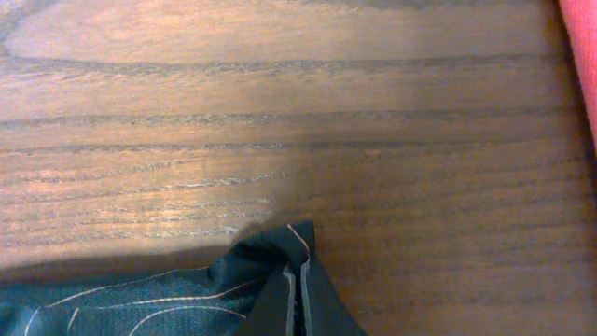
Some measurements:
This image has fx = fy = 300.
1. Can you tell how far the spot at pixel x=458, y=195 is from the camera? Tell me briefly.
About 91 mm from the camera.
2. Can you tell how far the spot at pixel x=561, y=217 is from the camera? Tell me briefly.
About 87 mm from the camera.
3. Can you tell how far the spot at pixel x=36, y=254 is from the camera? Tell me briefly.
About 110 mm from the camera.
4. Can you tell how far the spot at pixel x=178, y=78 is from the camera? Tell me briefly.
About 109 mm from the camera.
5. Can you tell how far the spot at pixel x=462, y=62 is from the camera? Tell me briefly.
About 94 mm from the camera.
6. Can you tell how far the spot at pixel x=326, y=248 is from the camera? Tell me briefly.
About 96 mm from the camera.
7. Is the separation between the spot at pixel x=374, y=194 and the camera under 200 mm? True or false?
true
